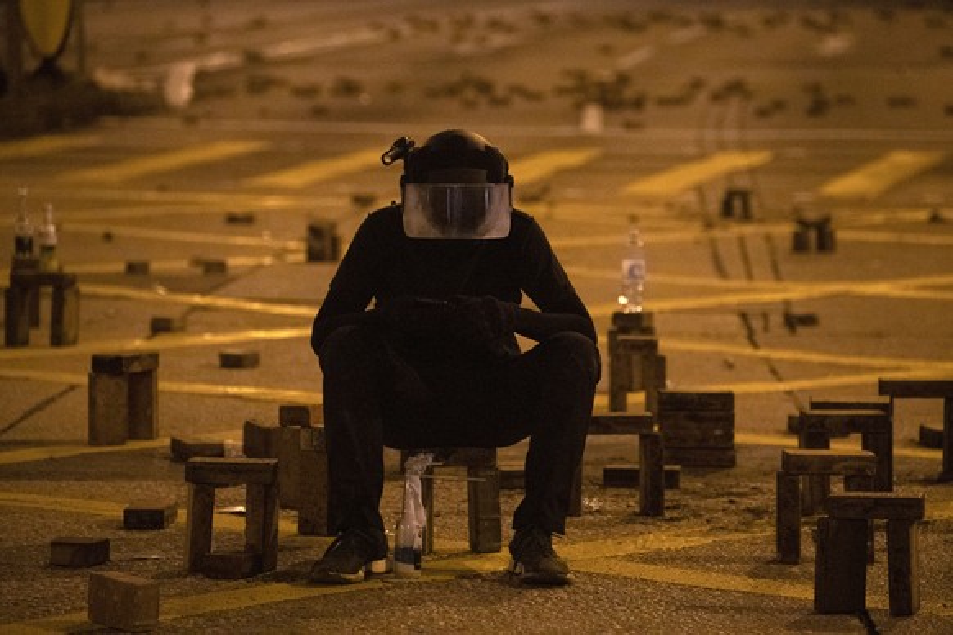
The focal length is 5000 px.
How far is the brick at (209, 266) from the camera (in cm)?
3084.9
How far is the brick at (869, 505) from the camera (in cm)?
1390.8
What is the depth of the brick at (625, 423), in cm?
1694.8
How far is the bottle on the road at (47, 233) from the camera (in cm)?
2500.4
